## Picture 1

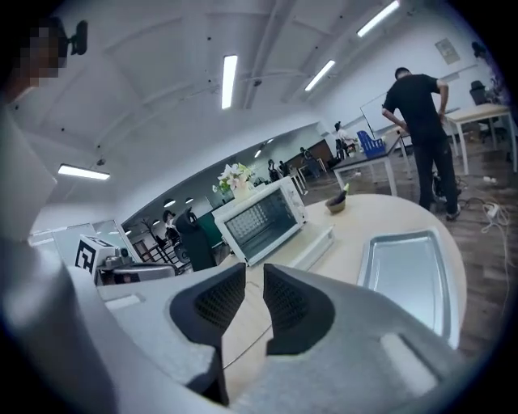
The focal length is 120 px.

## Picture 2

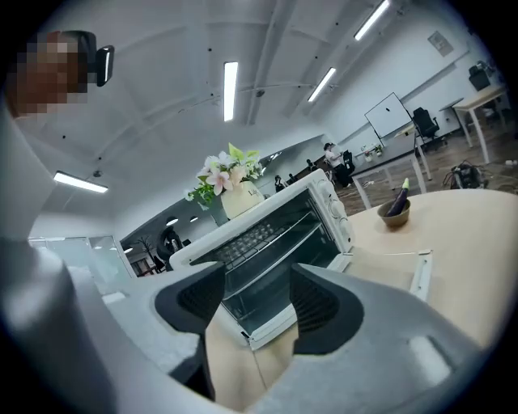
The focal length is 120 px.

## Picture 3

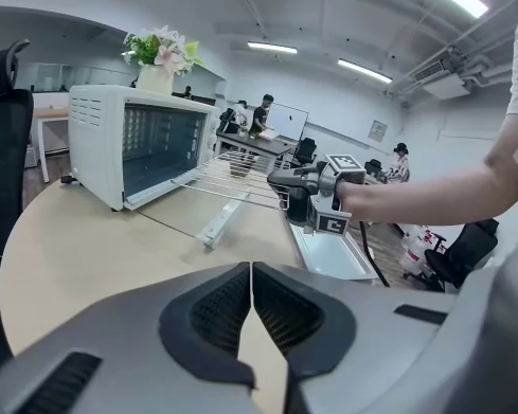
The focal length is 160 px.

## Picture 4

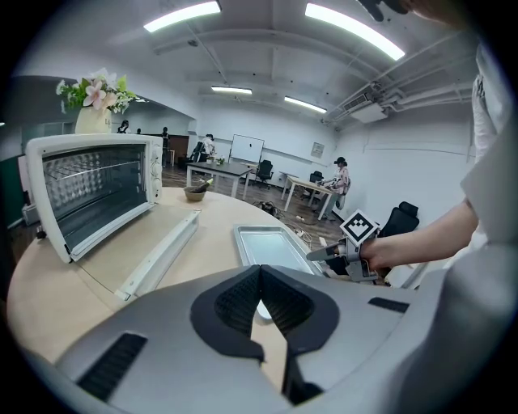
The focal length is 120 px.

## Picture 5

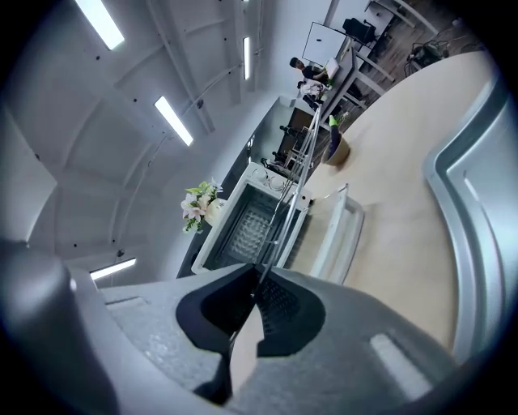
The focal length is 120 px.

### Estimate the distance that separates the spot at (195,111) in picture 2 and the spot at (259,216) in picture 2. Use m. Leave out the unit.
3.33

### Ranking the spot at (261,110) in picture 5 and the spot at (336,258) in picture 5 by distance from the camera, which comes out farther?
spot at (261,110) in picture 5

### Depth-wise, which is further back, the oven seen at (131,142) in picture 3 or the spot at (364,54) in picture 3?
spot at (364,54) in picture 3

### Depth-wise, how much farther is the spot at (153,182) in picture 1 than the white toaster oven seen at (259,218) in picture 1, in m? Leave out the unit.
1.90

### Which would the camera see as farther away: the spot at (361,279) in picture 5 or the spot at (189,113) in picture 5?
spot at (189,113) in picture 5

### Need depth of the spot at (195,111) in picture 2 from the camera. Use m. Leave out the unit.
2.29

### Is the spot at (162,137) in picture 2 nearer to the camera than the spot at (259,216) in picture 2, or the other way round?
spot at (259,216) in picture 2

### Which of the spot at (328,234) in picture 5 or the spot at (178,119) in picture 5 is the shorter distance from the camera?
spot at (328,234) in picture 5

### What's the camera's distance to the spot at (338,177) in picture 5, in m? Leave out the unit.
0.33

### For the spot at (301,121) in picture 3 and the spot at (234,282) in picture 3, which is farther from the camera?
spot at (301,121) in picture 3

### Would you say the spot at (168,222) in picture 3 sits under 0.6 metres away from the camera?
Yes

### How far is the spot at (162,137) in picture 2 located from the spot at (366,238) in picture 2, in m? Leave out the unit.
3.79

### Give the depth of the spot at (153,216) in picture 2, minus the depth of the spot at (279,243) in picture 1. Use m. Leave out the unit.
2.05

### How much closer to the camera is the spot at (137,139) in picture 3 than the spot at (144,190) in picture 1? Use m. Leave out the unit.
2.17

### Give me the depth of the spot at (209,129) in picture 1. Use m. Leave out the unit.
3.07

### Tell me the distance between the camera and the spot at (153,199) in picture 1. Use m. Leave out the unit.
2.75

